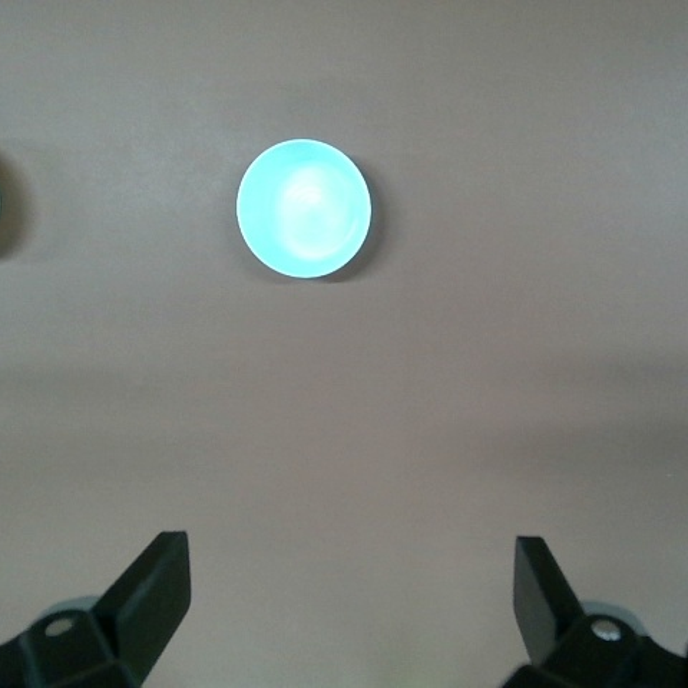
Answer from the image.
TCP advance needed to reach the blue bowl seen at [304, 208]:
38 cm.
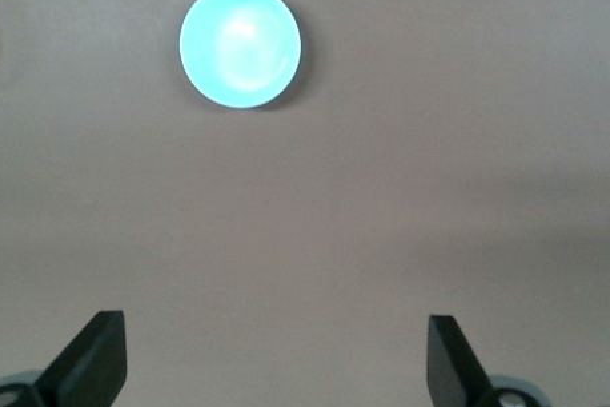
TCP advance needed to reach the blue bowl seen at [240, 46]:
39 cm.
